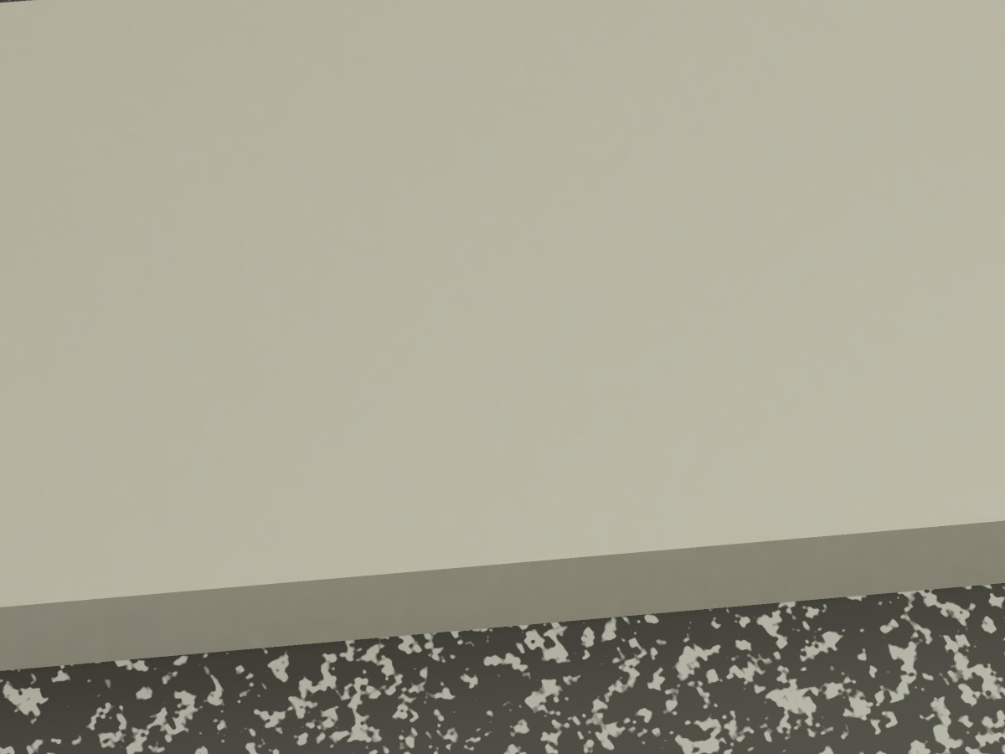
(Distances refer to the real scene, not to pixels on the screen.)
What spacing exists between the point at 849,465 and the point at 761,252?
2.14 inches

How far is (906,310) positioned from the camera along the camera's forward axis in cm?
53.1

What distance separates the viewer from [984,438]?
20.30 inches

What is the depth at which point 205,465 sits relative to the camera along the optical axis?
1.677 ft

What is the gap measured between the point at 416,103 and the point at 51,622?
0.142 m

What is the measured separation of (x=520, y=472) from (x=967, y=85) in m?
0.141

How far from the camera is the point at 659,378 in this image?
0.522m

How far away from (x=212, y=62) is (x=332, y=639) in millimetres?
135

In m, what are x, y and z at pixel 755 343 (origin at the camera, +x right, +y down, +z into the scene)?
(0.053, -0.007, 0.527)

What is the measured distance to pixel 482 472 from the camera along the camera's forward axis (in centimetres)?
51.1

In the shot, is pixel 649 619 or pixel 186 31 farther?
pixel 186 31

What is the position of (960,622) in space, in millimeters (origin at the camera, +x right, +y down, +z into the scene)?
(97, 52, 529)

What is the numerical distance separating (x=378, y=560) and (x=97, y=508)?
0.058m

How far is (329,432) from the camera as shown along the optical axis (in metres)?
0.515

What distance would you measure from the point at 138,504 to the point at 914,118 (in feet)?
0.629

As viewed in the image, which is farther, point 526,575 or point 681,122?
point 681,122

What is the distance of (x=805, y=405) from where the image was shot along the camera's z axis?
519 mm

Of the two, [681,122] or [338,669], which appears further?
[681,122]

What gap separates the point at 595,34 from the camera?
56.9cm

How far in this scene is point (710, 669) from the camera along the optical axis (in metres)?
0.523

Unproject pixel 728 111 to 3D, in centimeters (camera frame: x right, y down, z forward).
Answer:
(5.0, -5.9, 55.8)
